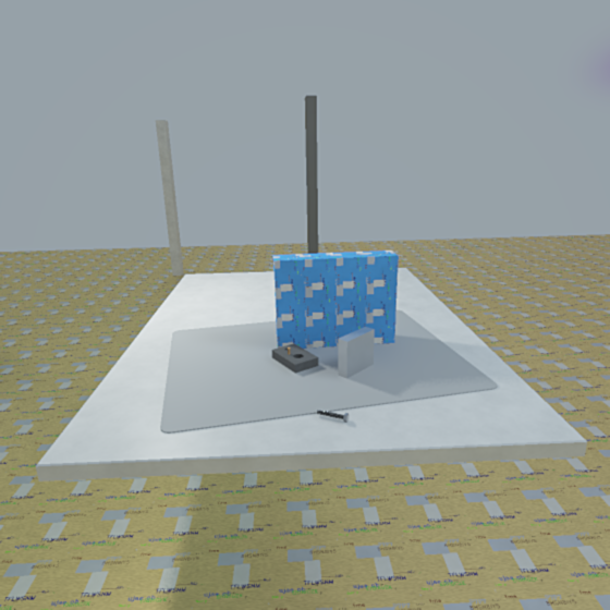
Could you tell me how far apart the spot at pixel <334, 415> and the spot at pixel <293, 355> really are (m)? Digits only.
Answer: 0.21
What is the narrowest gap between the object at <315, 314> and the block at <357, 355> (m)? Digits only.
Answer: 0.08
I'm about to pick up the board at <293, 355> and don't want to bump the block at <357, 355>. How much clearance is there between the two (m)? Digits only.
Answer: 0.05
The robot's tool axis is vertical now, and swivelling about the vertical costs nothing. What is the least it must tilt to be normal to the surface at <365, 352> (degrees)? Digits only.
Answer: 90
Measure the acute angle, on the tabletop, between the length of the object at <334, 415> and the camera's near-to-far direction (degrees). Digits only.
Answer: 66
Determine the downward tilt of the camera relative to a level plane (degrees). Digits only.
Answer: 18
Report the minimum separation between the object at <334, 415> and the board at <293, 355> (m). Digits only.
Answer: 0.14
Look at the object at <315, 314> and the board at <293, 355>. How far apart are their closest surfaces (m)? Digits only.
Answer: 0.01
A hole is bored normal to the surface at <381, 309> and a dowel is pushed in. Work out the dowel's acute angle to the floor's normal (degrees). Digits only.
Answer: 90
